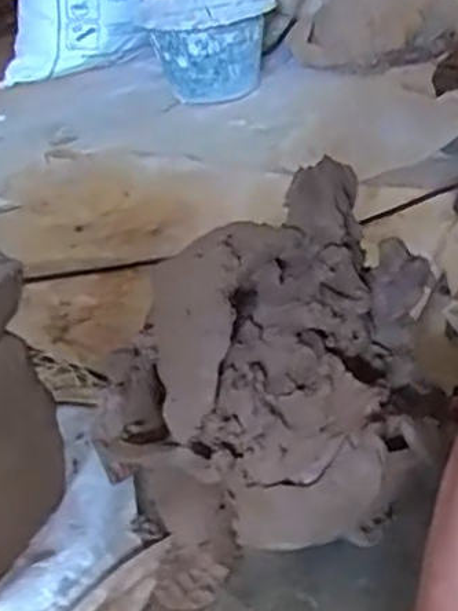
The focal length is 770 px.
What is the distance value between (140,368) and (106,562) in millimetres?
142

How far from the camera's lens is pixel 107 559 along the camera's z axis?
0.58 metres

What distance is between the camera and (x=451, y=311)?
0.71m

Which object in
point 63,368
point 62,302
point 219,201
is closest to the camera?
point 63,368

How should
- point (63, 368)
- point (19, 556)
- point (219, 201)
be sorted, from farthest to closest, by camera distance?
1. point (219, 201)
2. point (63, 368)
3. point (19, 556)

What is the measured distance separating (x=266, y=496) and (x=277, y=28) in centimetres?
112.5

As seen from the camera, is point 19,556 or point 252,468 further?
point 19,556

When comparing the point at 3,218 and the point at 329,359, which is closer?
the point at 329,359

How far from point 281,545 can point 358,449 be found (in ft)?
0.32

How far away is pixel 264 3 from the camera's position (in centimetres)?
128.8

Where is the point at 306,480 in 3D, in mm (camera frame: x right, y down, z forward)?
(51, 116, 516)

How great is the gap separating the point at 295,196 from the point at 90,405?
30.5 centimetres

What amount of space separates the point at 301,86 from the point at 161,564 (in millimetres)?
1022

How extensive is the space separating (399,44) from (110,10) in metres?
0.60

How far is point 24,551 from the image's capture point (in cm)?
60.3

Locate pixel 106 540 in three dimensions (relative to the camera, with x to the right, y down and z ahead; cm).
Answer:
(-9.0, 17.3, 59.0)

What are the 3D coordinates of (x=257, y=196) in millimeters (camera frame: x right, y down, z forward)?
(40, -150, 1055)

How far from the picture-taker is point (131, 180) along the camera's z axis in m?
1.15

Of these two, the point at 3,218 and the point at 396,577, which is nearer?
the point at 396,577

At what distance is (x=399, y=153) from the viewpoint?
3.348 feet

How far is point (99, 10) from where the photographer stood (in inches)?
62.49

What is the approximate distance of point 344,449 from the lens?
0.51 metres

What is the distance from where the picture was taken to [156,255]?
96.9 cm
